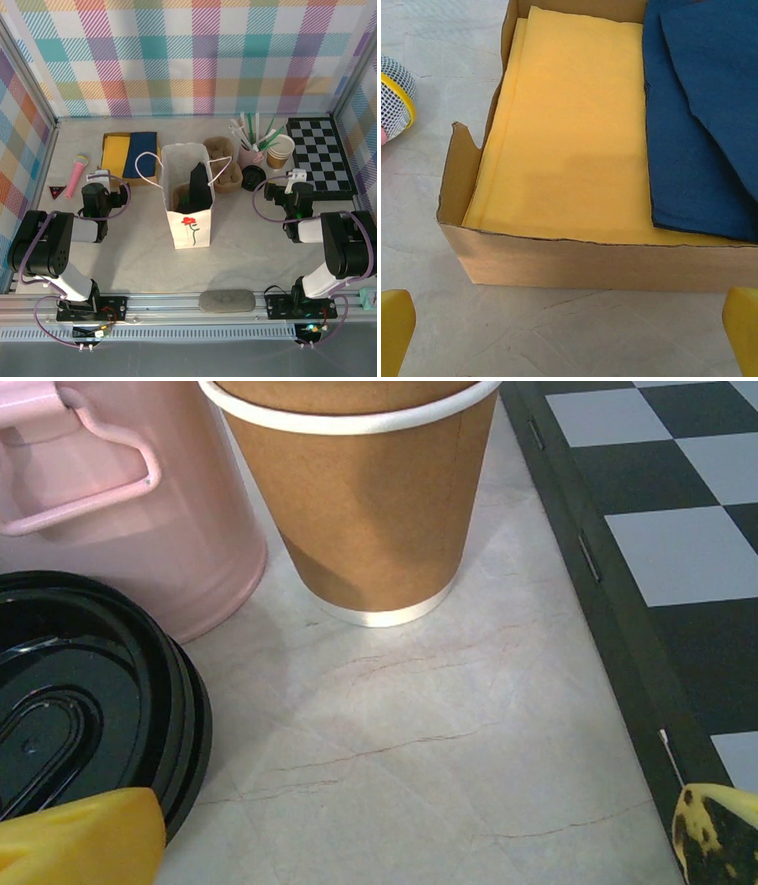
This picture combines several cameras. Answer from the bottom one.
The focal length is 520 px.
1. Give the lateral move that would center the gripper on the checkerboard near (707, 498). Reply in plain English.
The left-right offset of the checkerboard near (707, 498) with respect to the end effector is 9.9 cm right.
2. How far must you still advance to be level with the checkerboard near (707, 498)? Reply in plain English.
The checkerboard near (707, 498) lies ahead of the gripper tips, along the gripper axis, by 10.7 cm.
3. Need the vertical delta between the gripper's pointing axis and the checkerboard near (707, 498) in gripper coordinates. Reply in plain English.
The vertical component of the checkerboard near (707, 498)'s offset from the gripper axis, in the wrist image, is 3.2 cm up.
